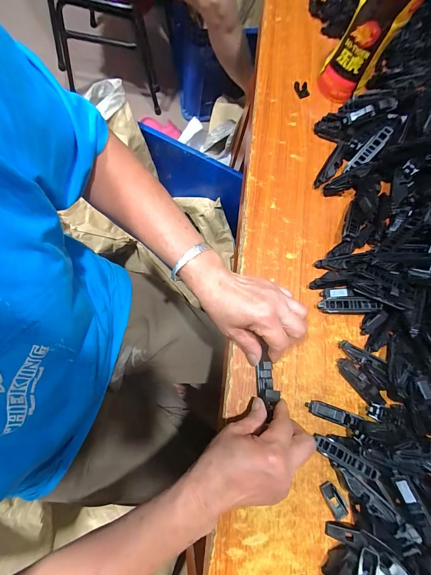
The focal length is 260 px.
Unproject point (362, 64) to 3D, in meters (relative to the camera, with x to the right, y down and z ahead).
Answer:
(0.201, -0.304, 0.425)

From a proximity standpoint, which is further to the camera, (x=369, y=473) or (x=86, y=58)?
(x=86, y=58)

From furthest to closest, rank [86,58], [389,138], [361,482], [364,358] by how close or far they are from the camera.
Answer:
[86,58] → [389,138] → [364,358] → [361,482]

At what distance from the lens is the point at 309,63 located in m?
0.488

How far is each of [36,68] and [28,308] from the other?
0.204 metres

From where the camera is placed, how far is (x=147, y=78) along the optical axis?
3.606 ft

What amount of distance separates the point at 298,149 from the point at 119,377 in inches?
17.93

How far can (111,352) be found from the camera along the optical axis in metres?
0.373

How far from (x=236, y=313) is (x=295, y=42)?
490 mm

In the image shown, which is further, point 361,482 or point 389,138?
point 389,138

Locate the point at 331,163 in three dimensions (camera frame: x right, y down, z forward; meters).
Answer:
(0.167, -0.174, 0.427)

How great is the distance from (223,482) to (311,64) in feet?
2.008

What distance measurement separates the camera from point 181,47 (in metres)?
1.056

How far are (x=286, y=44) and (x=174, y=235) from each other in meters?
0.415

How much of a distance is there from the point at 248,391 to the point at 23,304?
26.2 cm

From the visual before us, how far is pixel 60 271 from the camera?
0.249 metres

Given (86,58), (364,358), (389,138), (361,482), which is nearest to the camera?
(361,482)

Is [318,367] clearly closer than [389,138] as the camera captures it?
Yes

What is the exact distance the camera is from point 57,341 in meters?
0.251

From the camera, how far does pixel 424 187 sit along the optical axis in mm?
410

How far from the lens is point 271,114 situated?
455 millimetres

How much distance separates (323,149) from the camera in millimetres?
448

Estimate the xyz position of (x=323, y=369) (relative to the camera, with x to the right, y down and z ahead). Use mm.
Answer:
(140, 114, 348)
